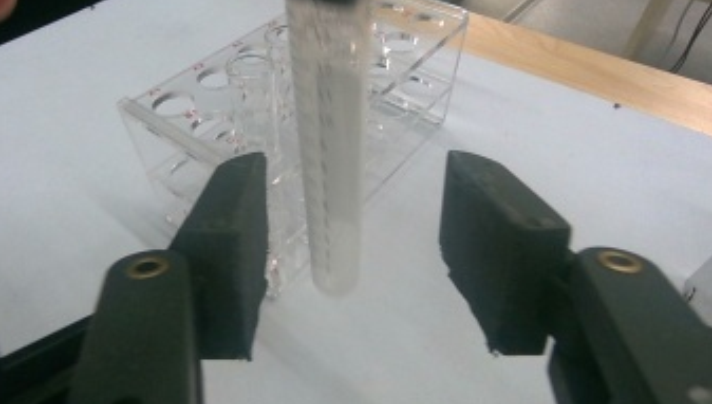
How far away does pixel (258, 197) sit from the point where this was shot? ~0.098 metres.
Depth estimate for pixel (537, 265), please. ~0.081 metres.
Which object, pixel (537, 187) or pixel (512, 64), has more distance to the camera? Pixel (512, 64).
Depth estimate for pixel (267, 386), please. ~0.179 metres.
Out of pixel (115, 130) and pixel (503, 45), which one is the farther away? Pixel (503, 45).
